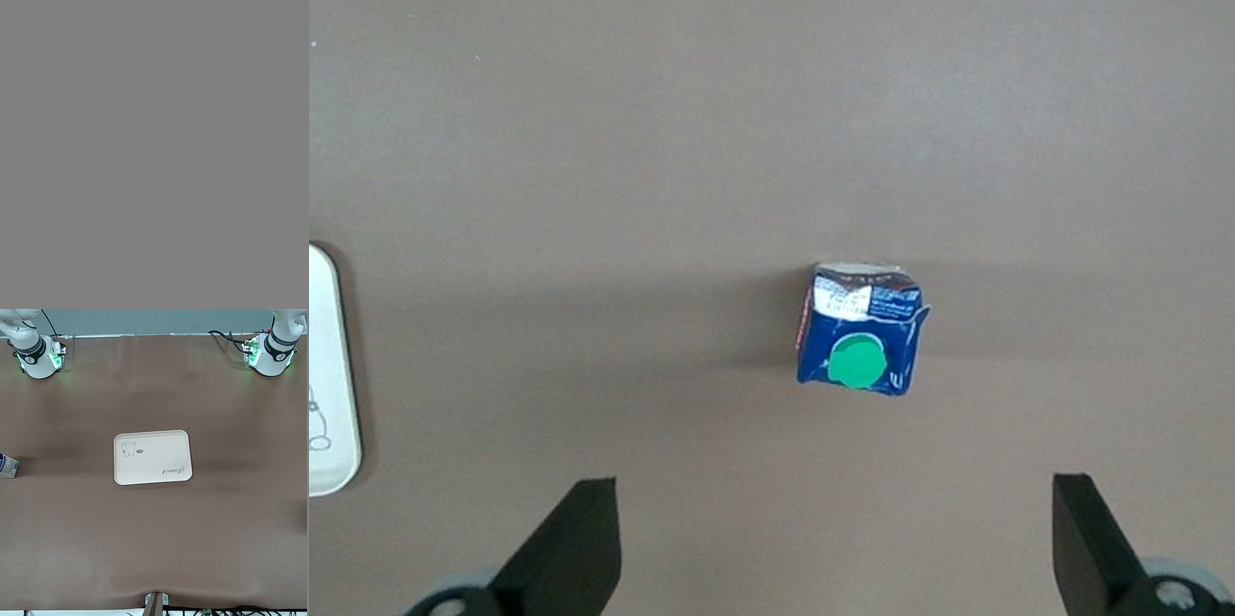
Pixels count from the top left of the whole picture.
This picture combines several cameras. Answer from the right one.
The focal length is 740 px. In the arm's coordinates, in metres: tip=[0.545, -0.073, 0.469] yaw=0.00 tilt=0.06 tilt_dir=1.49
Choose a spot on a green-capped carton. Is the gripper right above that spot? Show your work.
Green-capped carton: at (861, 329)
Spot straight below the gripper: (858, 298)
Offset right in the picture ≈ 0.001 m
Offset up in the picture ≈ -0.019 m
Picture right, in the arm's axes = (cos(yaw), sin(yaw)) = (cos(0.00), sin(0.00)) = (1.000, 0.000)
Picture up, in the arm's axes = (-sin(yaw), cos(yaw)) = (0.000, 1.000)
Move = offset right * picture right + offset up * picture up = 0.001 * (1.000, 0.000) + (-0.019) * (0.000, 1.000) = (0.001, -0.019) m
Goal = tip + move = (0.545, -0.073) + (0.001, -0.019) = (0.546, -0.092) m
Length of the move = sqrt(0.001^2 + (-0.019)^2) = 0.019 m
Lined up (within 0.02 m)? 0.019 < 0.02, so yes
